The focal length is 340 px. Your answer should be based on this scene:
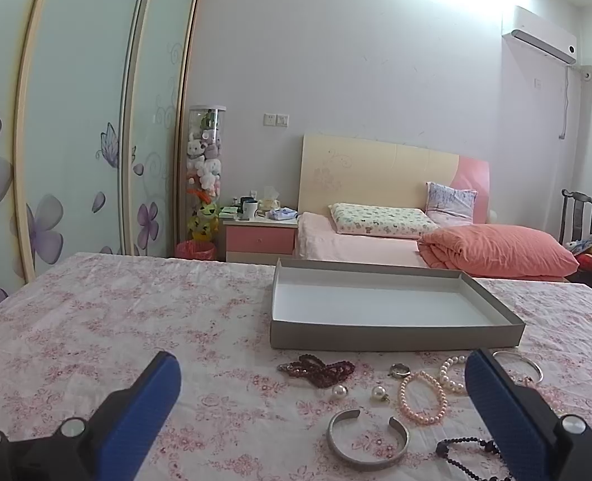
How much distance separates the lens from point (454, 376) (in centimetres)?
31.9

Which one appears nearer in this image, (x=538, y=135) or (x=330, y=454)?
(x=330, y=454)

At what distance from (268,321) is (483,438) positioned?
28.3 cm

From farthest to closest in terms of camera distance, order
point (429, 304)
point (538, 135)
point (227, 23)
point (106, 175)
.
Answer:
point (538, 135) → point (227, 23) → point (106, 175) → point (429, 304)

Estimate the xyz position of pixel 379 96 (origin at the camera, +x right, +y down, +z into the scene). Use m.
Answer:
(0.587, -1.056, 2.291)

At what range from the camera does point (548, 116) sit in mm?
2338

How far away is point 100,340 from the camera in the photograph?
0.334m

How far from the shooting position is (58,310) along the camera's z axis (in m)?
0.378

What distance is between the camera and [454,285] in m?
0.551

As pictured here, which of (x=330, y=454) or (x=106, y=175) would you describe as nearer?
(x=330, y=454)

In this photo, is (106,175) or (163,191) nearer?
(106,175)

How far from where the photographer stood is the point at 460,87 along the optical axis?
2275 millimetres

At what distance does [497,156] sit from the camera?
2.429m

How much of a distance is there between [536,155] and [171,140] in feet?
9.784

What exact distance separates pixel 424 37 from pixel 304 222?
1.717 metres

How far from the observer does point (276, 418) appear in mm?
258

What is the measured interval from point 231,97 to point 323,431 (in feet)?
7.791

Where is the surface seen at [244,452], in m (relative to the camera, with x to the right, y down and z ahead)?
(-0.041, 0.158, 0.219)

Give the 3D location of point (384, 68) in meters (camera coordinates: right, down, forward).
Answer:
(0.622, -1.272, 2.235)

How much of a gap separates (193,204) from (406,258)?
4.619ft

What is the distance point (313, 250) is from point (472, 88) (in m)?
1.910

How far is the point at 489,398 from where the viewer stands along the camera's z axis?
8.3cm

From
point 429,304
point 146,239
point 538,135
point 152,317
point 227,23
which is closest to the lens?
point 152,317
